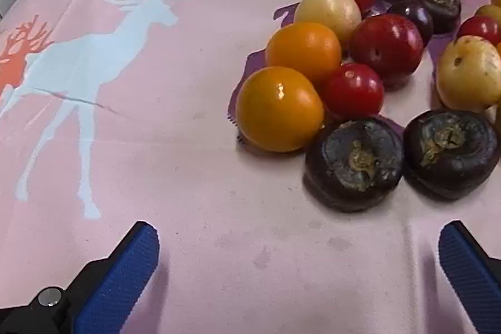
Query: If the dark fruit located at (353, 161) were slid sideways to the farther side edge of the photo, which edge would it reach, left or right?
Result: Left.
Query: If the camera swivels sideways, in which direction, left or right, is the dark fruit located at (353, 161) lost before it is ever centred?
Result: Left.
